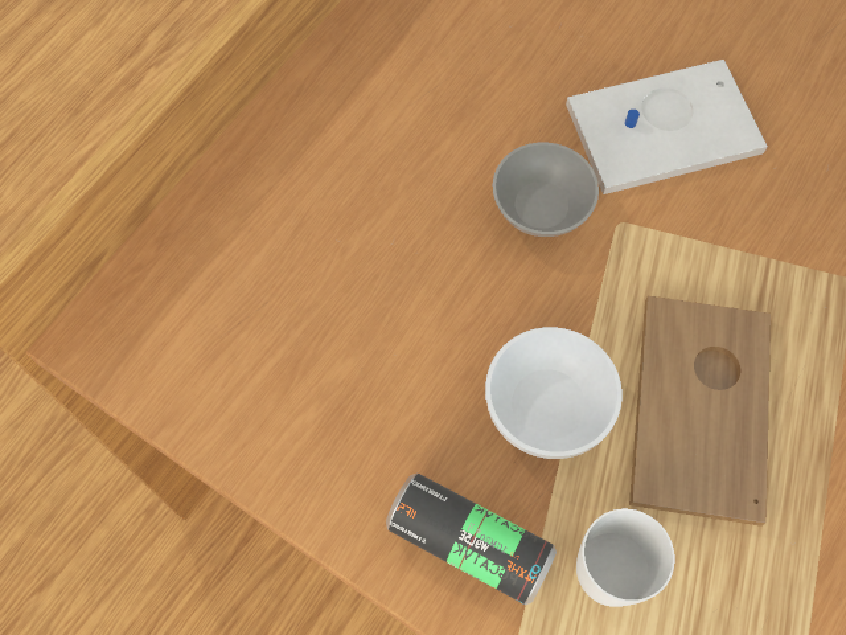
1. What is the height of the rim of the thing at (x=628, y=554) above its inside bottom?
6.6 centimeters
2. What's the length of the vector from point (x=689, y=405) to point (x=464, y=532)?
23.7 centimeters
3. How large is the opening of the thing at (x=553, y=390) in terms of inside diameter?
10.9 centimeters
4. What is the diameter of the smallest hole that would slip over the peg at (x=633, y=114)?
1.2 centimeters
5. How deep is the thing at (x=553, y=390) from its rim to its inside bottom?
3.8 centimeters
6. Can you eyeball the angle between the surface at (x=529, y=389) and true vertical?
90 degrees
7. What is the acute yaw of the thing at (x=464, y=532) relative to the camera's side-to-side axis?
28 degrees
